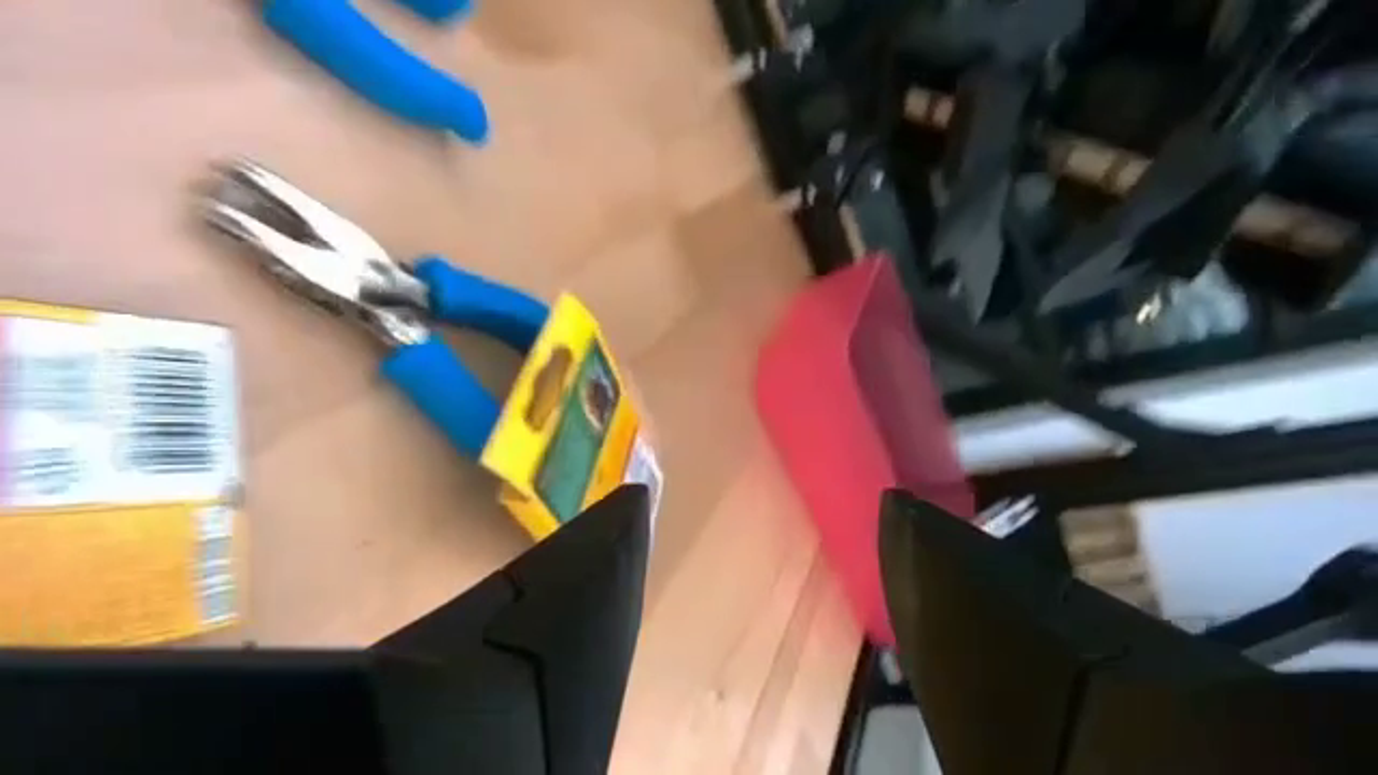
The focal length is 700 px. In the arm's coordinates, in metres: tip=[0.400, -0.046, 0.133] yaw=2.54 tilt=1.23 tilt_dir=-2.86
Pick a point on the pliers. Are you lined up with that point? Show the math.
Pliers: pixel (313, 248)
Spot straight below the gripper: (251, 597)
Offset right in the image ≈ -0.017 m (measured parallel to the ground, though from here the point appears right of the landing spot)
Offset up in the image ≈ 0.092 m
Image right, in the arm's axes = (cos(yaw), sin(yaw)) = (cos(2.54), sin(2.54)) = (-0.824, 0.566)
Image up, in the arm's axes = (-sin(yaw), cos(yaw)) = (-0.566, -0.824)
Move = offset right * image right + offset up * image up = -0.017 * (-0.824, 0.566) + 0.092 * (-0.566, -0.824) = (-0.038, -0.085) m
Goal = tip + move = (0.400, -0.046) + (-0.038, -0.085) = (0.362, -0.131) m
Length of the move = sqrt((-0.038)^2 + (-0.085)^2) = 0.093 m
Lined up (within 0.02 m)? 0.093 >= 0.02, so no
